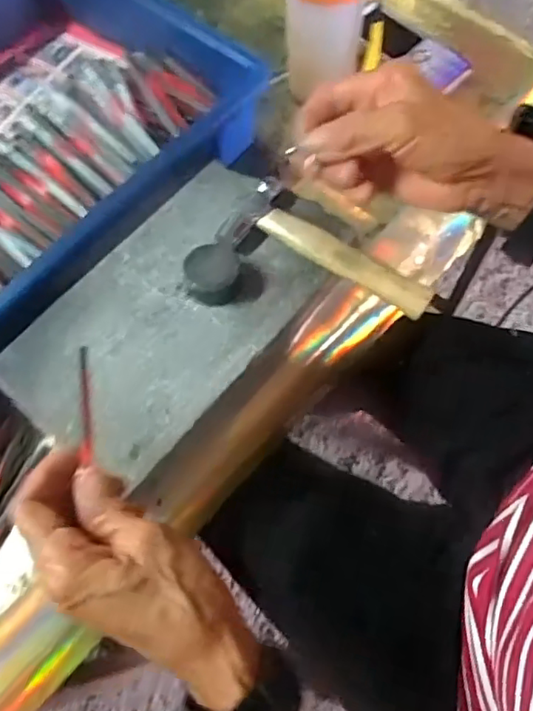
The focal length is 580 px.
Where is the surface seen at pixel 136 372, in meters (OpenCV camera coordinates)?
(-0.084, 0.013, 0.377)

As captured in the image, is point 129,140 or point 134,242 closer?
point 134,242

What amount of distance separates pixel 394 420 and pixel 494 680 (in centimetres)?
25.0

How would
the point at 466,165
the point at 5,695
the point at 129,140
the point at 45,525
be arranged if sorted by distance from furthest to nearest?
1. the point at 129,140
2. the point at 5,695
3. the point at 466,165
4. the point at 45,525

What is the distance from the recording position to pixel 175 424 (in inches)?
14.21

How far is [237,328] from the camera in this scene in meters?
0.391

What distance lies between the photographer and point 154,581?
230mm

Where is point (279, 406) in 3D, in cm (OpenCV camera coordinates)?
(1.2, 4.4, 47.1)

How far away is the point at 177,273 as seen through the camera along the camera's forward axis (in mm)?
410

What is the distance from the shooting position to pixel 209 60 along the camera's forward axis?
1.613ft

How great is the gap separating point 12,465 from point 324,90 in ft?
1.055

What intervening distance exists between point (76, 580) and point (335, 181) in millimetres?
248

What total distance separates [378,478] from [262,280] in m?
0.626

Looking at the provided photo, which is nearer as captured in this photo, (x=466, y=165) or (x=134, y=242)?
(x=466, y=165)

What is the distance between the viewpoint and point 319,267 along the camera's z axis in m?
0.403

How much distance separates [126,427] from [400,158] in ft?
0.734

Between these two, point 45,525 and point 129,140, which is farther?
point 129,140

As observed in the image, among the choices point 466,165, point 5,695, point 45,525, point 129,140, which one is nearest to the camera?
point 45,525

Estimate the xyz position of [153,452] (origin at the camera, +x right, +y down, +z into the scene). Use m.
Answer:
(-0.069, 0.061, 0.354)

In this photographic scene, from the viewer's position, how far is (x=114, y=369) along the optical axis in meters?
0.378

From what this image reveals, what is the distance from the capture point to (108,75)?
47.7cm

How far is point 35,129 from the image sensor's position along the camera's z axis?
0.462 meters

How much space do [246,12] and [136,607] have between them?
578mm
